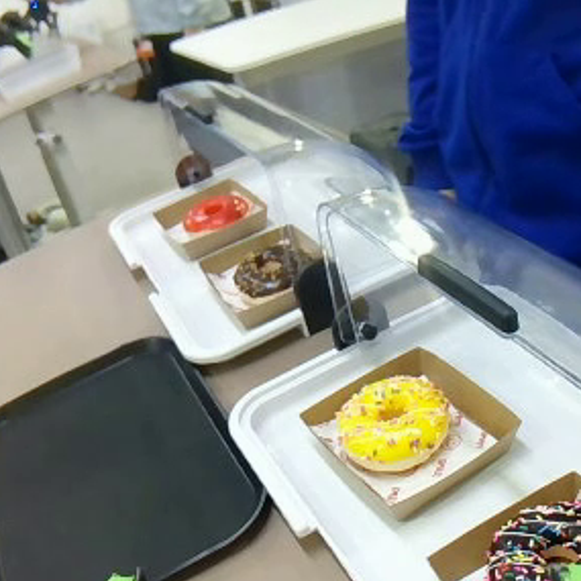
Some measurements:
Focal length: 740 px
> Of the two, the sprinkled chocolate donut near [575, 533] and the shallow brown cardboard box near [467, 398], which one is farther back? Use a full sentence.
Of the two, the sprinkled chocolate donut near [575, 533] and the shallow brown cardboard box near [467, 398], the farther is the shallow brown cardboard box.
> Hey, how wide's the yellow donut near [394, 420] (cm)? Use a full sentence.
In reality, the yellow donut near [394, 420] is 9.1 cm wide.
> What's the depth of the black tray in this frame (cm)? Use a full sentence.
The black tray lies at roughly 65.0 cm from the camera.
